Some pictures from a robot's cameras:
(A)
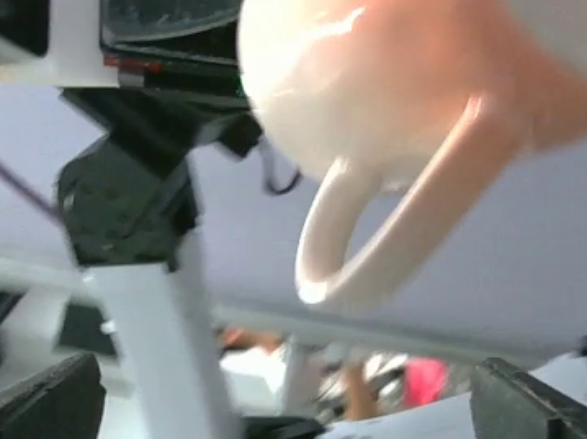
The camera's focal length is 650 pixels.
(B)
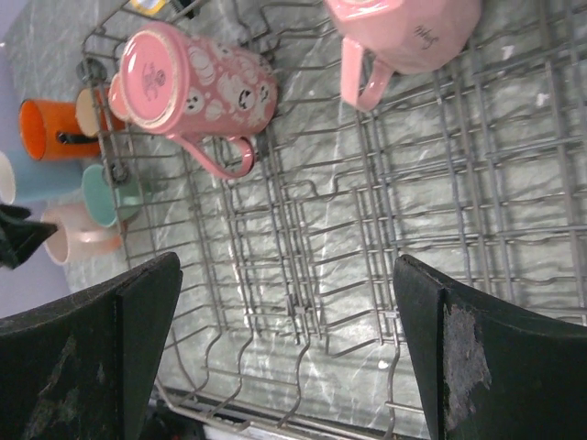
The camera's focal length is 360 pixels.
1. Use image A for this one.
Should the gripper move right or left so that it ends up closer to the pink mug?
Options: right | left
right
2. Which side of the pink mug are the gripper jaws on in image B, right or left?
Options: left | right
right
